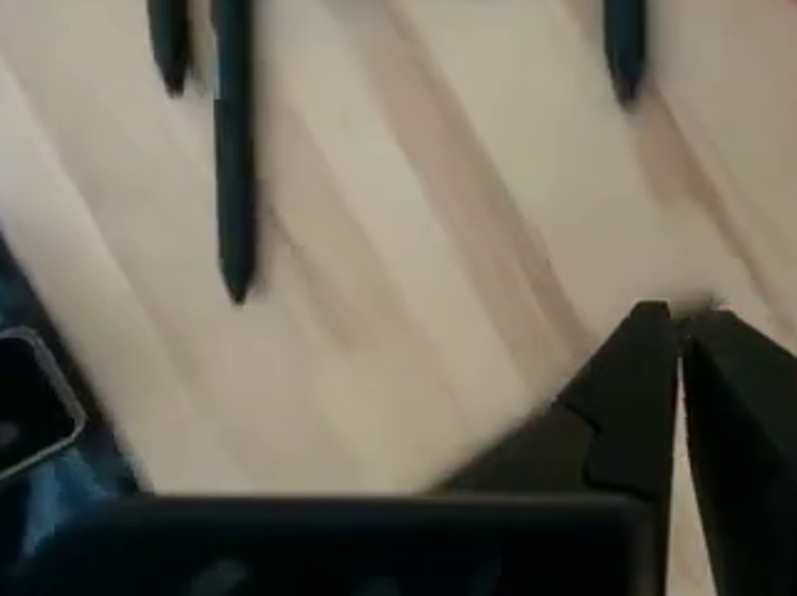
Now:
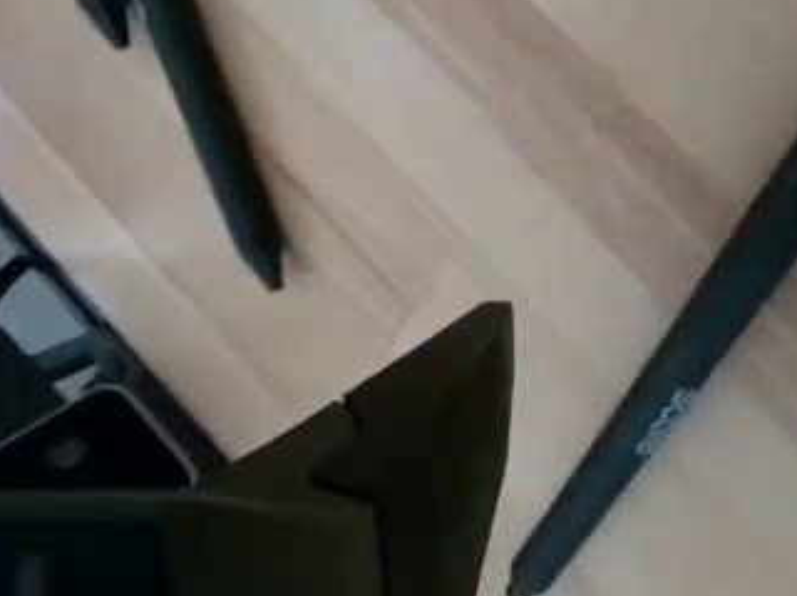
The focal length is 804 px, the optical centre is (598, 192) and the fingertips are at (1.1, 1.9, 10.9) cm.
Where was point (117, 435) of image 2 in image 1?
[21, 379]
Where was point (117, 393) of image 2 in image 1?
[27, 342]
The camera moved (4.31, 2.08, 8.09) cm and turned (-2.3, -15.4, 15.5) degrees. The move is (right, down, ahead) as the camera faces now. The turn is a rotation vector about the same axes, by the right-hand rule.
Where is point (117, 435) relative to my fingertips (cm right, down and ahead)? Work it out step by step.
Match in image 1: (21, 379)
Lens distortion: small
Corrected for the turn = (21, 379) rotated by (2.3, 15.4, -15.5) degrees = (357, 425)
Parallax in x = 357 - 117 = 240 px
Pixels from centre = 357 - 598 = -241 px
Depth = (focal length × move right - pixels from centre × move ahead) / parallax = (804 × 4.31 - (-241) × 8.09) / 240 = (3465.24 - (-1949.69)) / 240 = 5414.93 / 240 = 22.6 cm
Right of the camera ≈ -13.7 cm
Down from the camera ≈ 6.9 cm
Offset = (right, down, depth) - fingertips = (-13.7, 6.9, 22.6) - (1.1, 1.9, 10.9) = (-14.8, 5.0, 11.7) cm
Would closing now pinch that exact spot? no
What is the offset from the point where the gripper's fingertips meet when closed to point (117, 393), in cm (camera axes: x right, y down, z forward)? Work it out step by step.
Match in image 1: (27, 342)
Lens distortion: small
Corrected for the turn = (27, 342) rotated by (2.3, 15.4, -15.5) degrees = (353, 393)
Parallax in x = 353 - 117 = 236 px
Pixels from centre = 353 - 598 = -245 px
Depth = (focal length × move right - pixels from centre × move ahead) / parallax = (804 × 4.31 - (-245) × 8.09) / 236 = (3465.24 - (-1982.05)) / 236 = 5447.29 / 236 = 23.1 cm
Right of the camera ≈ -14.0 cm
Down from the camera ≈ 5.9 cm
Offset = (right, down, depth) - fingertips = (-14.0, 5.9, 23.1) - (1.1, 1.9, 10.9) = (-15.1, 4.0, 12.2) cm
Would closing now pinch that exact spot? no
